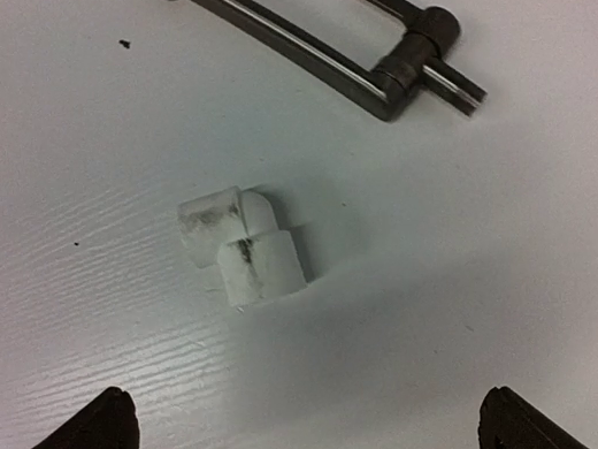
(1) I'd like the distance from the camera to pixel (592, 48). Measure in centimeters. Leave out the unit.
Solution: 25.2
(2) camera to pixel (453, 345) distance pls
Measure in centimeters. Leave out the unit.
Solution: 20.6
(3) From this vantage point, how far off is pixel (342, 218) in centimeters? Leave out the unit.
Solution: 21.6
